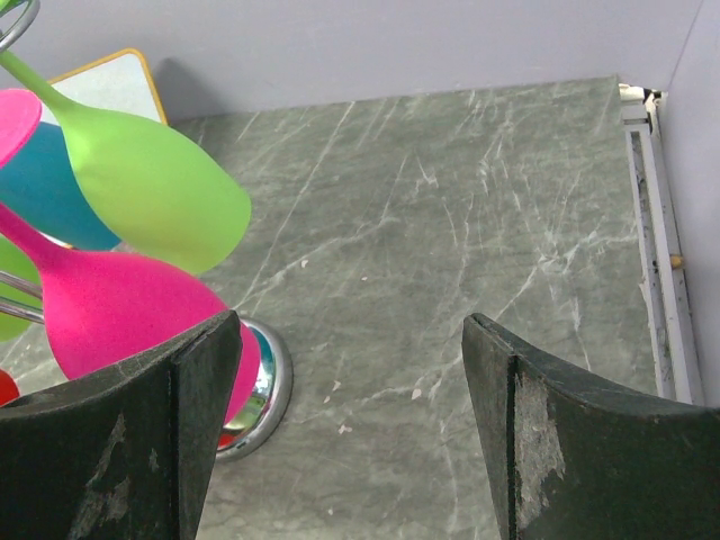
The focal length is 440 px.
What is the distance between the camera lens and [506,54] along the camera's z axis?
0.510 m

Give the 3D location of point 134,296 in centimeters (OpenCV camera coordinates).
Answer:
(-10.2, 1.3, 19.2)

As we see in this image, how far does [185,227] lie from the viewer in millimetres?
272

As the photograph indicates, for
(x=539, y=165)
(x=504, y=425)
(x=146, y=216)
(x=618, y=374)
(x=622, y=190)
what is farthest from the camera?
(x=539, y=165)

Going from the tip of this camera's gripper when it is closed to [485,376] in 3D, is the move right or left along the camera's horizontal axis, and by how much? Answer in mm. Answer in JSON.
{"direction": "right", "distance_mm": 34}

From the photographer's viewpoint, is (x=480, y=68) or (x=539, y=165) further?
(x=480, y=68)

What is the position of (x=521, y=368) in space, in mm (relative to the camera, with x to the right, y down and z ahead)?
(33, 22, 94)

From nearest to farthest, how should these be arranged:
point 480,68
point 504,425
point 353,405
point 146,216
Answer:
point 504,425
point 146,216
point 353,405
point 480,68

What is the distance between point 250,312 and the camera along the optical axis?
491 mm

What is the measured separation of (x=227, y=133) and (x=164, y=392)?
0.619 m

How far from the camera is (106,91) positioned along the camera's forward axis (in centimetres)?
56.3

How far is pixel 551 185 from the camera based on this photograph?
18.31 inches

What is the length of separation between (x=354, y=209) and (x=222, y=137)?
0.267 meters

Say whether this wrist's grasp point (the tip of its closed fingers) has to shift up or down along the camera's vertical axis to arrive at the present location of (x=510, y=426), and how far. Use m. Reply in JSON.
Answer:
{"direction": "down", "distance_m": 0.018}

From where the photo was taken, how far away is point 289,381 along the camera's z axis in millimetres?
432

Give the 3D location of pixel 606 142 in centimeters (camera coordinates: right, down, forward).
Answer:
(25.7, -13.4, 47.2)

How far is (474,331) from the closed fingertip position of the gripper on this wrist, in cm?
4.0

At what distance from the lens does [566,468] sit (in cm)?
7.0

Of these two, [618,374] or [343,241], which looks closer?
[618,374]

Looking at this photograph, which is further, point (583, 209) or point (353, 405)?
point (583, 209)

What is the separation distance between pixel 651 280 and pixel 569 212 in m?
0.098

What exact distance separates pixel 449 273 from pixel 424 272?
0.025m

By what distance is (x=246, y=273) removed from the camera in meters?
0.517

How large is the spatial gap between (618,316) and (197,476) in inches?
15.00

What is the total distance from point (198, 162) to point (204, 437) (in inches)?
8.04

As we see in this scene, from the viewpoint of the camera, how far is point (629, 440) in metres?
0.053

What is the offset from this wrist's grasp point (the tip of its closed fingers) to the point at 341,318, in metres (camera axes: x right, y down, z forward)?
(-0.025, 0.037, 0.308)
